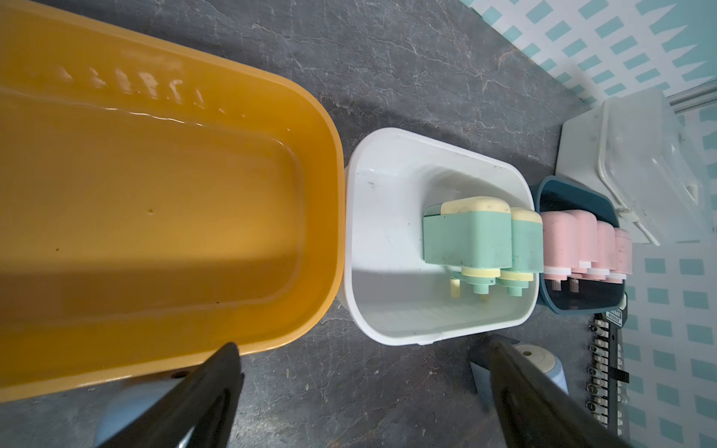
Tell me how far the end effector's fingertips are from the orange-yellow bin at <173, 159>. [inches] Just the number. 7.5
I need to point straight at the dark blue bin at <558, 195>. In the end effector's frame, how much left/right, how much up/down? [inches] right: 11.9, then down: 2.2
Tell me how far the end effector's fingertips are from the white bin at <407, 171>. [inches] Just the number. 8.4
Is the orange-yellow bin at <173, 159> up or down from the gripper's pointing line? up
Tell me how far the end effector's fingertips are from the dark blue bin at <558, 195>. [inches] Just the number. 16.7
